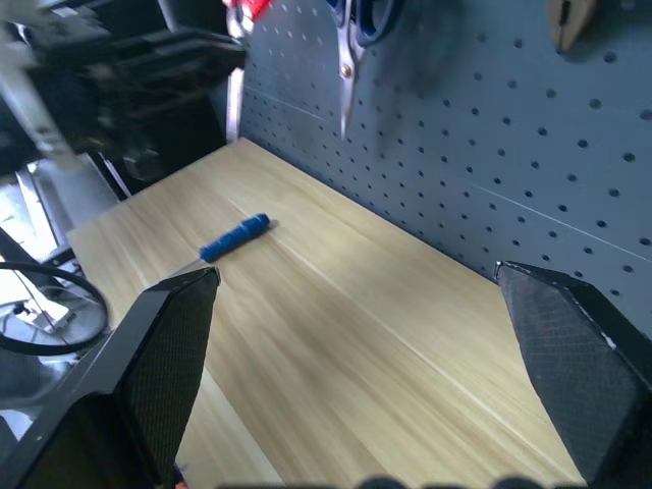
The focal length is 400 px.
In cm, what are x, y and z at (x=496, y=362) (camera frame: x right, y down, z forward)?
(13.4, 9.0, 30.4)

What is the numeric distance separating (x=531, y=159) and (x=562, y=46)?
0.254 ft

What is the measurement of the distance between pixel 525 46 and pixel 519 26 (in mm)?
11

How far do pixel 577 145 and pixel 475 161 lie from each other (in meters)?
0.076

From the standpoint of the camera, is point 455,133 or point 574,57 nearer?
point 574,57

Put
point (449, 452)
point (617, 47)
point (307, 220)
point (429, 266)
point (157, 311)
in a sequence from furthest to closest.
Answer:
point (307, 220)
point (429, 266)
point (449, 452)
point (617, 47)
point (157, 311)

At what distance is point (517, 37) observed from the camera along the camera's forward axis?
225 mm

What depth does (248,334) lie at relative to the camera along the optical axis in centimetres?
36.6

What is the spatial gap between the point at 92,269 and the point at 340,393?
34.6 centimetres

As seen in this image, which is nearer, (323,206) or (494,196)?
(494,196)

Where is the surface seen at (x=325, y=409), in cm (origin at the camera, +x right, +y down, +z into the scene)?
(0.4, 12.5, 30.4)

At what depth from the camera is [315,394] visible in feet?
1.027

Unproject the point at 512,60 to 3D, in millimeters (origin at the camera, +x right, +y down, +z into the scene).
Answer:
(113, -109, 234)

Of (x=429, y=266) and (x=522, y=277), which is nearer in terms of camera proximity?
(x=522, y=277)

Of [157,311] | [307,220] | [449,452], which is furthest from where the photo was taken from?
[307,220]

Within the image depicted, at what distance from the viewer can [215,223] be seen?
1.628 feet

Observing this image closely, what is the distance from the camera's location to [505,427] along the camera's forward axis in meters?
0.271

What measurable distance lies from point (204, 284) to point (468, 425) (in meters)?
0.250

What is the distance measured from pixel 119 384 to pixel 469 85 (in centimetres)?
27.5

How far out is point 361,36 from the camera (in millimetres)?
271

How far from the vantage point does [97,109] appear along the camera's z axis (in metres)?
0.195

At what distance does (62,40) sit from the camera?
17.9 centimetres

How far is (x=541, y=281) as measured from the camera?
8.4 centimetres
